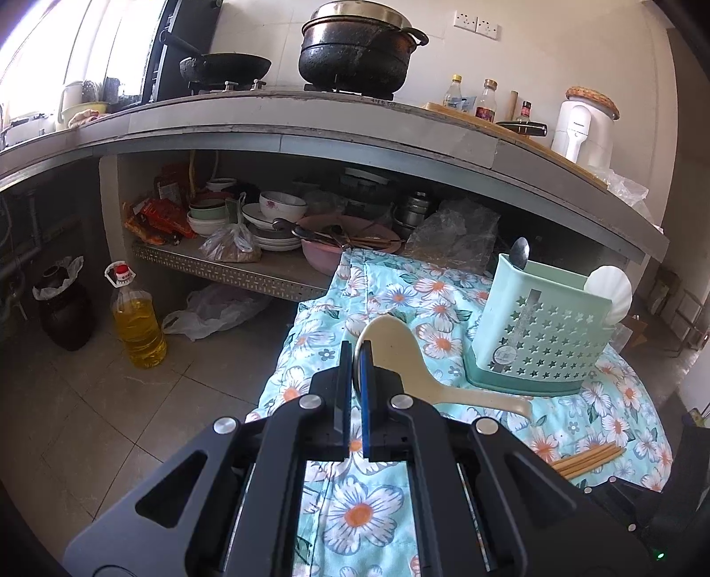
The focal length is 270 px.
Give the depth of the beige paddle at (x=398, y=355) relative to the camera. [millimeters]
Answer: In this image, the depth of the beige paddle at (x=398, y=355) is roughly 139 mm.
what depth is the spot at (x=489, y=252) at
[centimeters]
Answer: The spot at (x=489, y=252) has a depth from the camera of 62.7 cm.
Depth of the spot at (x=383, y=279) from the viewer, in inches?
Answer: In camera coordinates, the spot at (x=383, y=279) has a depth of 17.0 in.
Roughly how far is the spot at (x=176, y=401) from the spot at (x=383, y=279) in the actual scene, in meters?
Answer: The direct distance between the spot at (x=176, y=401) and the spot at (x=383, y=279) works out to 0.716 m.
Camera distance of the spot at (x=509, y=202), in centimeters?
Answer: The camera sees the spot at (x=509, y=202) at a depth of 44.3 cm.
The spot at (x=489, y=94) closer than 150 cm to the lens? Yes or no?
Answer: yes
